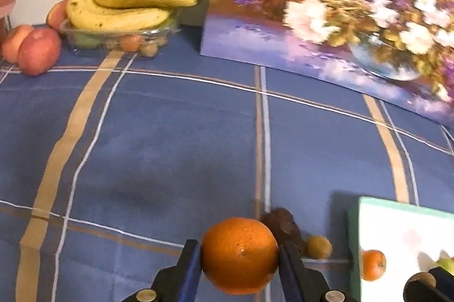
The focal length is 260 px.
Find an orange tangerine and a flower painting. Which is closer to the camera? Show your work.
Orange tangerine: pixel (239, 255), depth ≈ 11.1 cm
Flower painting: pixel (352, 3), depth ≈ 29.7 cm
Compare the depths: 11.1 < 29.7
Answer: orange tangerine
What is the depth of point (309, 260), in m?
0.246
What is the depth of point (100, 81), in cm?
30.5
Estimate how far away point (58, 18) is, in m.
0.286
